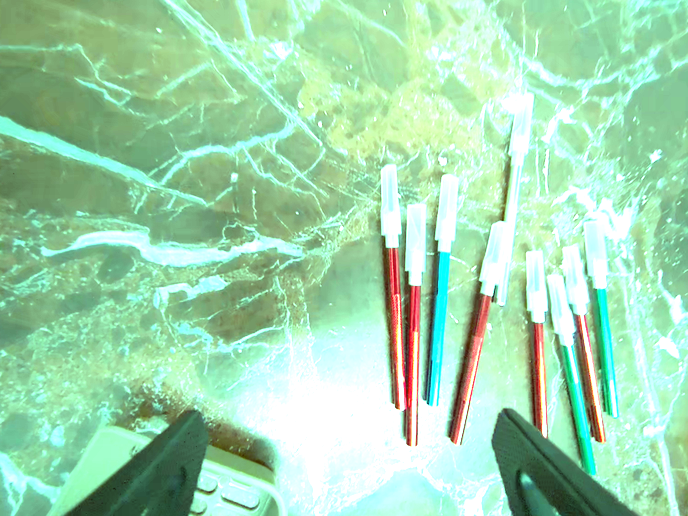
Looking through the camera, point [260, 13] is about 18.1 centimetres away.
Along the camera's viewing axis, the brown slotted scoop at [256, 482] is 15.3 centimetres out.
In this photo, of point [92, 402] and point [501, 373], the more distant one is point [501, 373].
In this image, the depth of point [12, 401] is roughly 14.7 centimetres.
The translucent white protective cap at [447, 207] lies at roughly 19.9 centimetres from the camera.
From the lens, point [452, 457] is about 20.5 centimetres away.
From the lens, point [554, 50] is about 24.1 centimetres away.
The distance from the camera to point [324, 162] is 18.9 centimetres.
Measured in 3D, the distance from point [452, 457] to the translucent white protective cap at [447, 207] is 15.6 centimetres.
